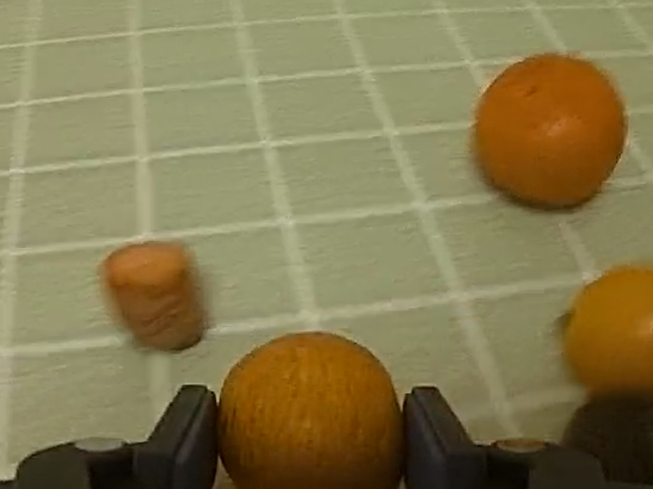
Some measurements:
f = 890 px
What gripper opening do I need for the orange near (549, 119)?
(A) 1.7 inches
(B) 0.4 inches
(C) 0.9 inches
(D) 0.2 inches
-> A
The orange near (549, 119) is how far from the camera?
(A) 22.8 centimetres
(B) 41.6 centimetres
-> A
